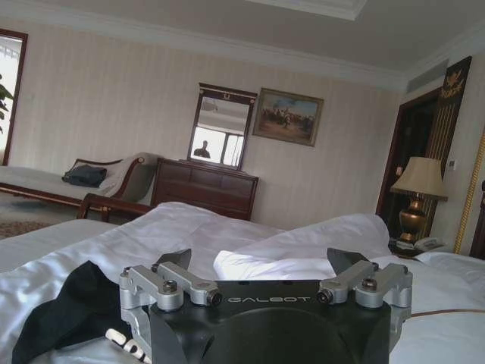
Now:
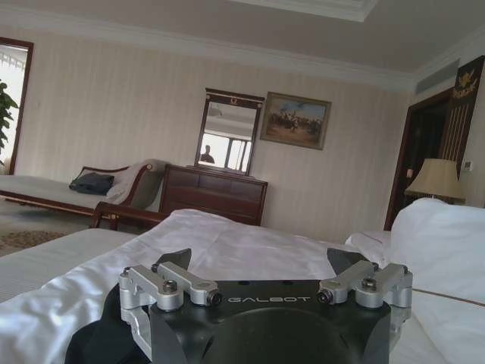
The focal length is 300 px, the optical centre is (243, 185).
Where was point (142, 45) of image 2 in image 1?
[137, 38]
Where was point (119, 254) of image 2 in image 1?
[94, 242]
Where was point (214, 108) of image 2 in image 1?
[210, 102]
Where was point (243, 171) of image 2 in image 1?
[235, 165]
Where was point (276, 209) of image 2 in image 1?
[267, 204]
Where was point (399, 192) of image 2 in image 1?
[387, 190]
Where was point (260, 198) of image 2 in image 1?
[250, 193]
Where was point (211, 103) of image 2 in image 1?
[204, 98]
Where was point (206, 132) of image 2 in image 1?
[200, 126]
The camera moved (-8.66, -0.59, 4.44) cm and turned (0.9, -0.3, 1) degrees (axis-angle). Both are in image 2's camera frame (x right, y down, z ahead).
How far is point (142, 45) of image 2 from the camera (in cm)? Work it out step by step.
In image 1: (137, 38)
Lens distortion: small
Corrected for the turn = (137, 38) rotated by (-0.9, 0.3, -1) degrees = (137, 46)
Shift in x = 137 - 142 = -5 px, too small to triangulate
Depth ≈ 374.1 cm
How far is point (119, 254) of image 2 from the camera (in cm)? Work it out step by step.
In image 1: (94, 242)
Lens distortion: small
Corrected for the turn = (94, 242) rotated by (-0.9, 0.3, -1) degrees = (97, 249)
Shift in x = 97 - 119 = -22 px
Pixels from centre = 97 - 243 = -146 px
Depth = (focal length * move right - pixels from centre * move ahead) / shift = (300 * (-8.66) - (-146) * 4.44) / (-22) = (-2598 - (-648.24)) / (-22) = -1949.76 / (-22) = 88.6 cm
